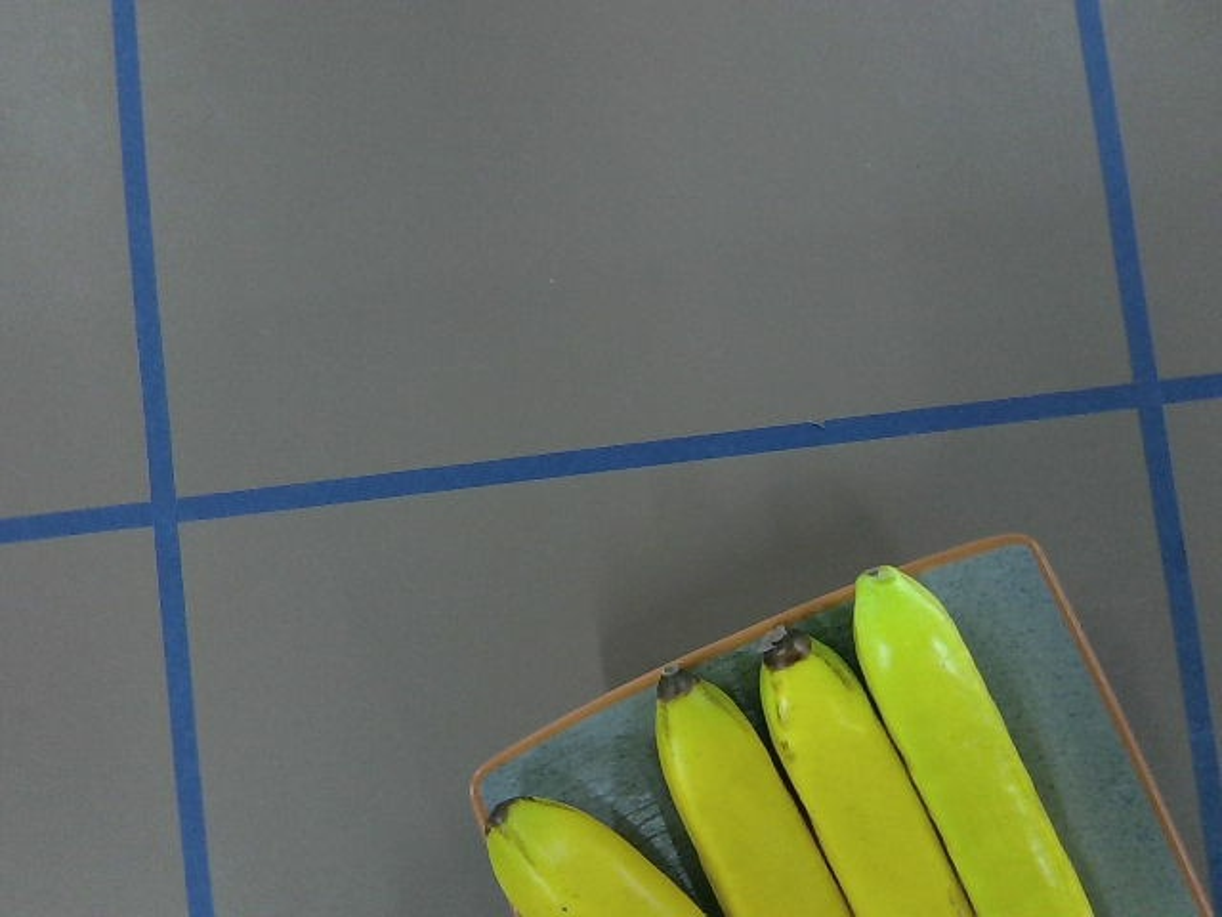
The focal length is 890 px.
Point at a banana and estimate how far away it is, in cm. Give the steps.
Position in the image: (944, 721)
Edge pixels: (912, 775), (1006, 729)
Span in pixels = √((1006 - 912)² + (775 - 729)²) = 105 px
Physical span ≈ 3.4 cm
Depth = focal length · physical span / span in pixels = 890 · 3.4 / 105 = 28.8 cm
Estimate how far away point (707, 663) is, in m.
0.306
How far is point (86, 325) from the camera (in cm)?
36.6
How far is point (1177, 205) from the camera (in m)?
0.366
